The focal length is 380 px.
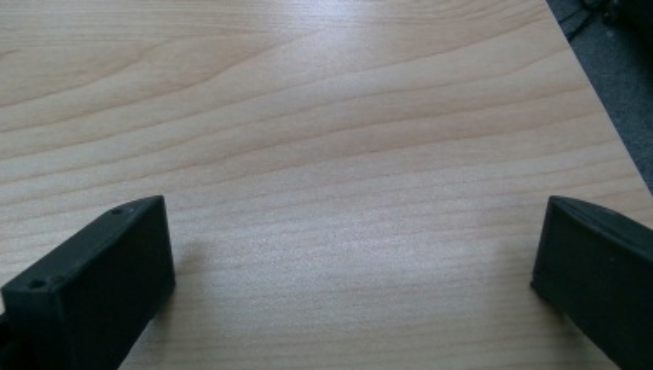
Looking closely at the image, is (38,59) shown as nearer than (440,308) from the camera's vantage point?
No

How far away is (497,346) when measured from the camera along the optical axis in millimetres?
90

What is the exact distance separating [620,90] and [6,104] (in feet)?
4.010

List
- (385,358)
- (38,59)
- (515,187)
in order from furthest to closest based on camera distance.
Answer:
(38,59) → (515,187) → (385,358)

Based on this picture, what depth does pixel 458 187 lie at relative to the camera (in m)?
0.109

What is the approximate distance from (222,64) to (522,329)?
0.393 ft

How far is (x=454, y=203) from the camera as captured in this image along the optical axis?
0.107 m

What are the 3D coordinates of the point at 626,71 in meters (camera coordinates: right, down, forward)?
(0.787, -0.298, 0.993)

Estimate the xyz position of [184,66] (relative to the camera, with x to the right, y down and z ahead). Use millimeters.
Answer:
(-49, -41, 129)

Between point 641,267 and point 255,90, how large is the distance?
0.108 m

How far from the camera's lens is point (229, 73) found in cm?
12.8

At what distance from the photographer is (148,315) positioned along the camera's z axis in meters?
0.074

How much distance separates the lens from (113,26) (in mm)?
137

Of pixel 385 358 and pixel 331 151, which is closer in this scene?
pixel 385 358

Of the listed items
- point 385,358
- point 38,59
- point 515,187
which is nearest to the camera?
point 385,358

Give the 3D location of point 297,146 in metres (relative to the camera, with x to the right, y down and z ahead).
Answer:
(-0.009, -0.012, 0.115)

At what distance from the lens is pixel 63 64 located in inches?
5.08

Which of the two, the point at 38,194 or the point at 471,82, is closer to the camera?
the point at 38,194

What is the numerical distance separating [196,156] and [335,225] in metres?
0.047

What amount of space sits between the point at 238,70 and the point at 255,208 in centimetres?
5.2

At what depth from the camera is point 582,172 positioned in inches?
4.40

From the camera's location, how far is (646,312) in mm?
61

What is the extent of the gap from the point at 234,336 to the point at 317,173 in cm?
4.9
